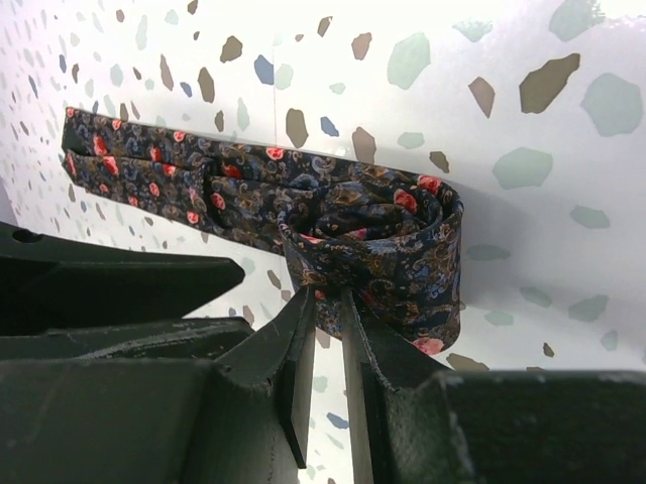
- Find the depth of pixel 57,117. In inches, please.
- Pixel 57,117 sits about 14.9 in away.
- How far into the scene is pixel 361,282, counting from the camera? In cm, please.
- 13.6 cm or so.
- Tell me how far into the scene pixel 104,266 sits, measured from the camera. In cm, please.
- Close to 14.8 cm.
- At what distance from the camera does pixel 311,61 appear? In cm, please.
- Maybe 17.6 cm.
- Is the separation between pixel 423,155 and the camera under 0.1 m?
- No.
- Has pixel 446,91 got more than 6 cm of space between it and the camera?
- Yes.
